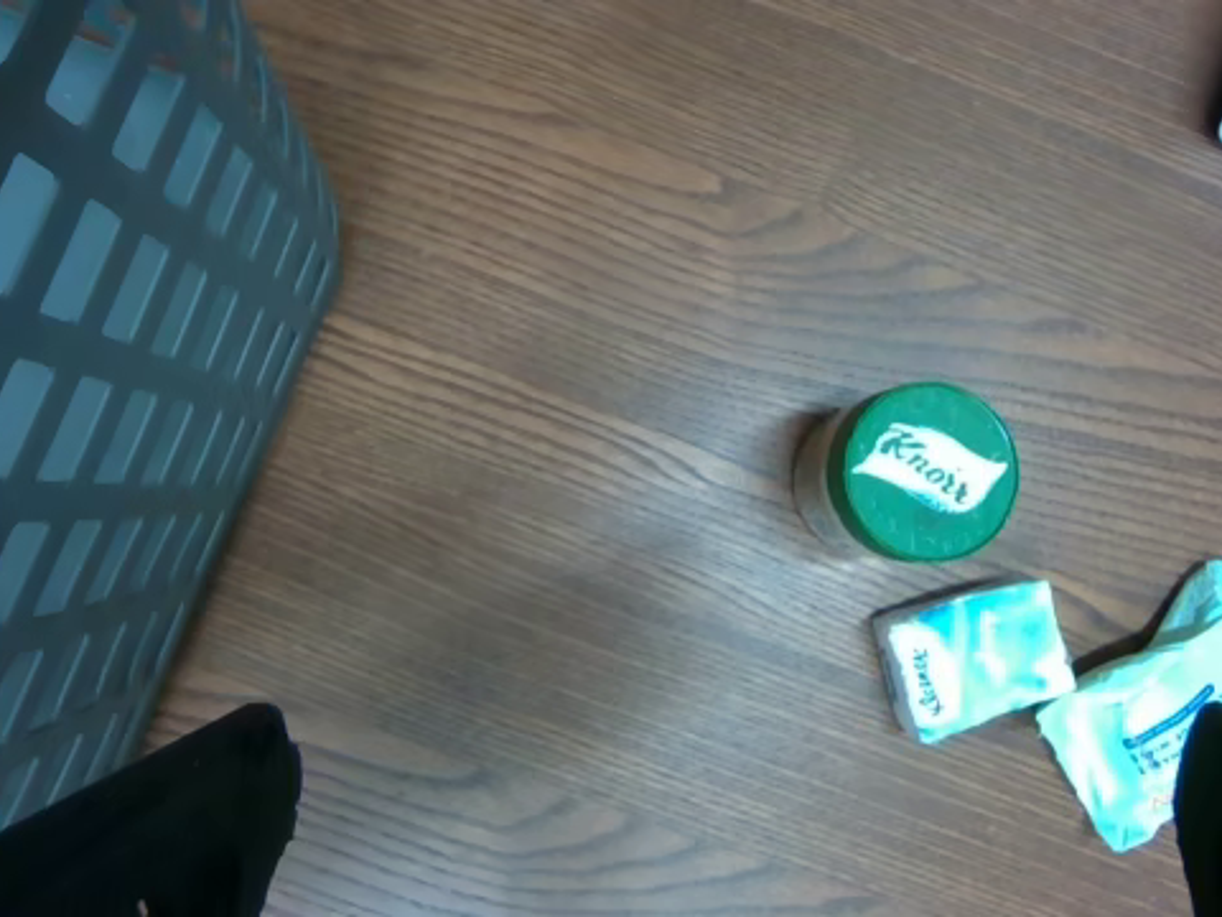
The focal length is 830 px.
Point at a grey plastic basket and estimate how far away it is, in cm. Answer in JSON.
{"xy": [110, 217], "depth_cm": 17.9}
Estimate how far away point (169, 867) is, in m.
0.07
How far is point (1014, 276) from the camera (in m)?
0.40
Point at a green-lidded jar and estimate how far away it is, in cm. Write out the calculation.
Location: (907, 462)
Edge pixels: (907, 385), (907, 559)
Size in pixels = 559 - 385 = 174 px
Real size ~ 6.2 cm
Depth = focal length * real size / size in pixels = 830 * 6.2 / 174 = 29.6 cm
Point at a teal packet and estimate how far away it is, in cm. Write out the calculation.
Location: (976, 653)
Edge pixels: (888, 682), (1060, 636)
Size in pixels = sqrt((1060 - 888)**2 + (682 - 636)**2) = 178 px
Real size ~ 7.7 cm
Depth = focal length * real size / size in pixels = 830 * 7.7 / 178 = 35.9 cm
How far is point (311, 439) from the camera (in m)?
0.36
